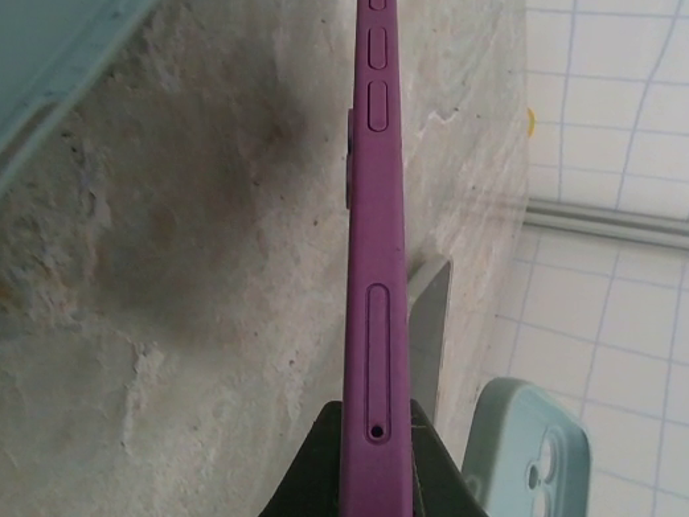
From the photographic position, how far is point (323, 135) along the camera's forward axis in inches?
6.62

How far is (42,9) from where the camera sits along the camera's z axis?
8.1 centimetres

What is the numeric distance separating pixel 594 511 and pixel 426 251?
43.4cm

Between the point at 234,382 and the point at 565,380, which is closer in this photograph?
the point at 234,382

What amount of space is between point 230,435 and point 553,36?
455 mm

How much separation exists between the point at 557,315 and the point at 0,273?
65.4cm

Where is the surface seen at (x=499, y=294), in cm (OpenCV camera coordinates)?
(17.4, 4.0, 57.7)

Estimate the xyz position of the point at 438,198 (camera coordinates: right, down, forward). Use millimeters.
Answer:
(54, -34, 296)

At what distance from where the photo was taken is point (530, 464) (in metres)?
0.16

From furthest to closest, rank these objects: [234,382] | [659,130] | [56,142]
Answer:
1. [659,130]
2. [234,382]
3. [56,142]

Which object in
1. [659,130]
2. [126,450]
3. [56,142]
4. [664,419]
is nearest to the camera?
[56,142]

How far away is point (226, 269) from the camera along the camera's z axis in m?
0.14

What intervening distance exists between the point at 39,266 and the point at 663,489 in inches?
25.15

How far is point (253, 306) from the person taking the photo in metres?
0.15

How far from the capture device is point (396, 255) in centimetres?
7.7

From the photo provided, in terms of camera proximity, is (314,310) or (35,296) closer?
(35,296)

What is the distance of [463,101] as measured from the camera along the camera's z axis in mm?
305

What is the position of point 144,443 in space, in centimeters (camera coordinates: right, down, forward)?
(-4.7, 4.3, 12.3)

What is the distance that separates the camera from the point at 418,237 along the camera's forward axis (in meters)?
0.28

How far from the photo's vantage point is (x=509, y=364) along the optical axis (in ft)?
2.10

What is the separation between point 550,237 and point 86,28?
2.263 feet

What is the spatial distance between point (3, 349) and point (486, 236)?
1.310 ft

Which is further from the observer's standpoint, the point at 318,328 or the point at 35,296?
the point at 318,328
